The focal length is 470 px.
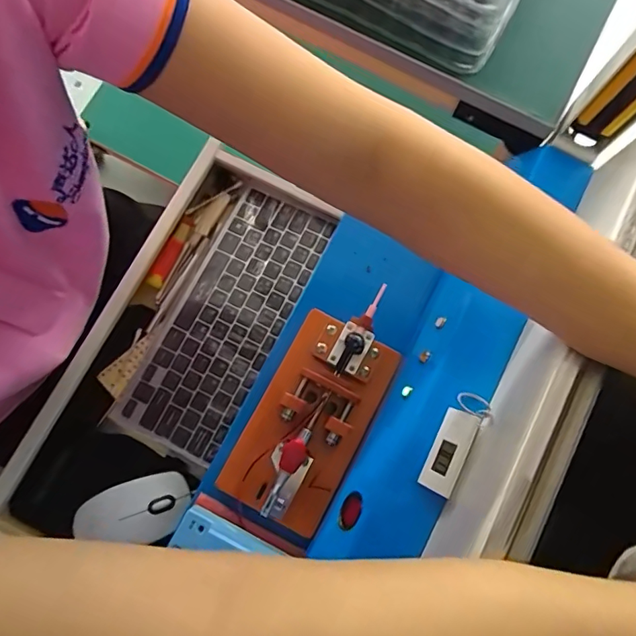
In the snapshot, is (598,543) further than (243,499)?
No

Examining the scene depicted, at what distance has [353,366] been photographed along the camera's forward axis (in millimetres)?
378

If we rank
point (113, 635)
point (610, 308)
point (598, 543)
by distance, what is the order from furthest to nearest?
point (598, 543)
point (610, 308)
point (113, 635)

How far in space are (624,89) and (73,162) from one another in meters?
0.354

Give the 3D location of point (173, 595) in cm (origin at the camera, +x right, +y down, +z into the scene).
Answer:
(-6.0, 11.6, 19.6)

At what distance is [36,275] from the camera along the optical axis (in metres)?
0.300

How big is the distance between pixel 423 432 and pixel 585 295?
0.479 feet

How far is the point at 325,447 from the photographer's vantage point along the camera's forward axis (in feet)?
1.263

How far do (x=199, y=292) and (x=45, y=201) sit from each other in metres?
0.228

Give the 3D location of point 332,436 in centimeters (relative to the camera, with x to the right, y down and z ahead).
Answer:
(1.1, 9.4, 36.9)

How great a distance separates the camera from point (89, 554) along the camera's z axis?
0.199 m

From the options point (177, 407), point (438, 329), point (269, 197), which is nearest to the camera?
point (438, 329)

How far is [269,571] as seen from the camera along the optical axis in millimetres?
214

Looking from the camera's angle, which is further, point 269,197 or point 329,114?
point 269,197

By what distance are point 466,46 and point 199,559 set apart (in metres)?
0.375

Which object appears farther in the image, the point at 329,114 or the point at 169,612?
the point at 329,114

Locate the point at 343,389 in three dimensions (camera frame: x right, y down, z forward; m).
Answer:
(0.020, 0.057, 0.370)

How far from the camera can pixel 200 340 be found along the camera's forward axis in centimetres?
47.6

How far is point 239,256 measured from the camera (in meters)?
0.495

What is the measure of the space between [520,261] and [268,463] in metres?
0.252

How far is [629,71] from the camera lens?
0.994ft

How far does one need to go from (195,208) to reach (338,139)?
12.08 inches

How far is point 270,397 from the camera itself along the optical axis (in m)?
0.402
